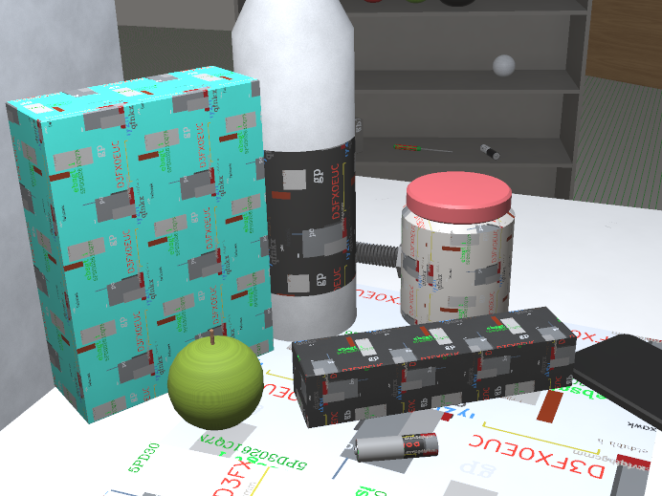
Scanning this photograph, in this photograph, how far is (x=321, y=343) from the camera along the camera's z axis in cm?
58.9

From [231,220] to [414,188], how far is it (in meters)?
0.149

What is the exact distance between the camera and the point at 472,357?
578 millimetres

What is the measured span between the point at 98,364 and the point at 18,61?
49.7 centimetres

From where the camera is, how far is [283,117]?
0.598 metres

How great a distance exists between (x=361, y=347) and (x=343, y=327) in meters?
0.101

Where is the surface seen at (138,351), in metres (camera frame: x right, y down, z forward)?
(-0.131, 0.070, 0.583)

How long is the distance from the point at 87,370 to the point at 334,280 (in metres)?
0.197

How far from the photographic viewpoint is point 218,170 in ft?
1.893

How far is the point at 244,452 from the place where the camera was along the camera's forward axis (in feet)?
1.796

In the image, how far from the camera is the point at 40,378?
3.420ft

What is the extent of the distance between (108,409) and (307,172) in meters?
0.214

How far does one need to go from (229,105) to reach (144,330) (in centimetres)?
16.1

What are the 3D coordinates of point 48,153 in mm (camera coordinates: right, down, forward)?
(-165, -55, 500)

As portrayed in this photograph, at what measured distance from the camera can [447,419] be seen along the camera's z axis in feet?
1.892

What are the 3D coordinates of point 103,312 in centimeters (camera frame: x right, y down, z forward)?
(-14.7, 4.2, 55.6)

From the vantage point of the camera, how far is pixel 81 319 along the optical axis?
54.8 cm

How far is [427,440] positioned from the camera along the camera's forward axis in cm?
53.4
